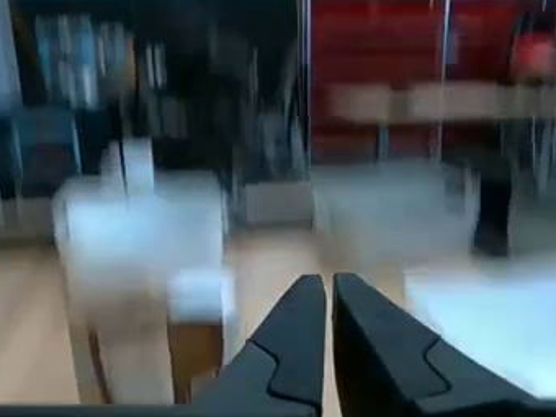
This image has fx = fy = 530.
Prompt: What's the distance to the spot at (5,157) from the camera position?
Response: About 284.6cm from the camera.

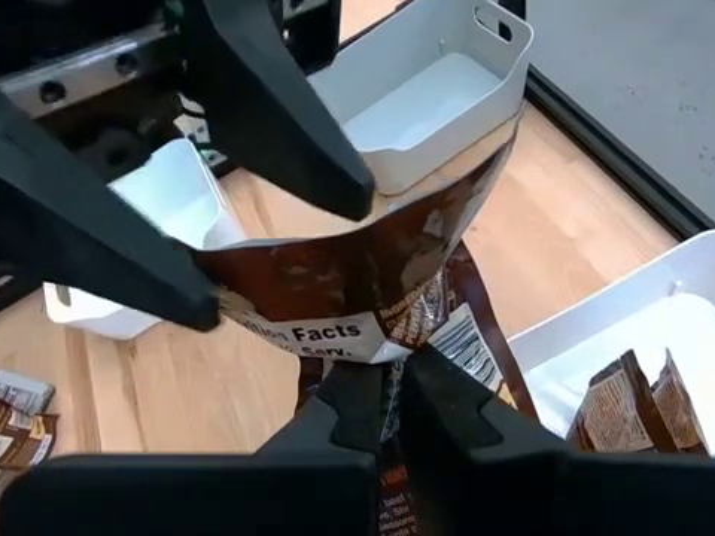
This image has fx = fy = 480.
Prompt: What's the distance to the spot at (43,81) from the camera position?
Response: About 10.9cm from the camera.

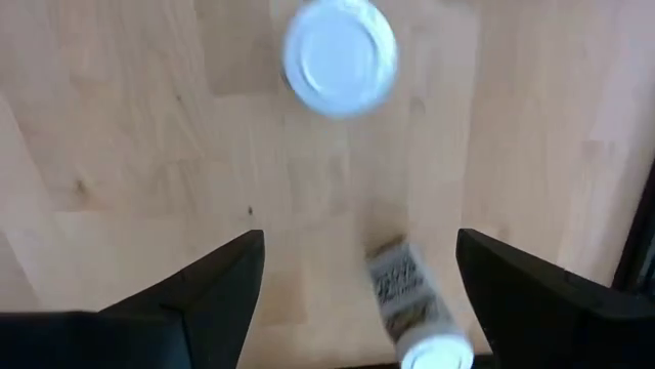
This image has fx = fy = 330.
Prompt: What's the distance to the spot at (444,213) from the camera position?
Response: About 27.8cm from the camera.

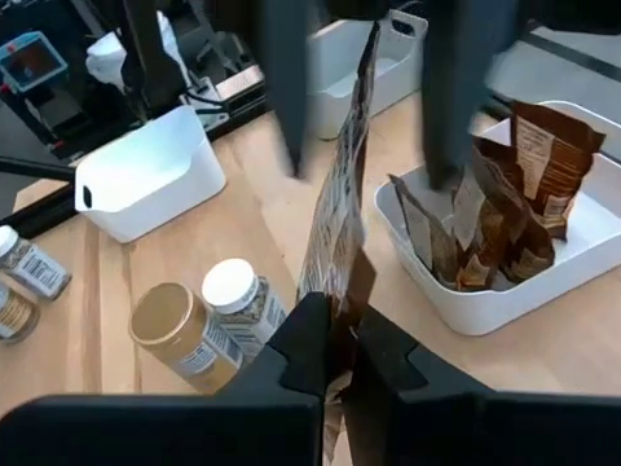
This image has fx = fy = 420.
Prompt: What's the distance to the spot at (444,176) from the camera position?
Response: About 9.3cm from the camera.

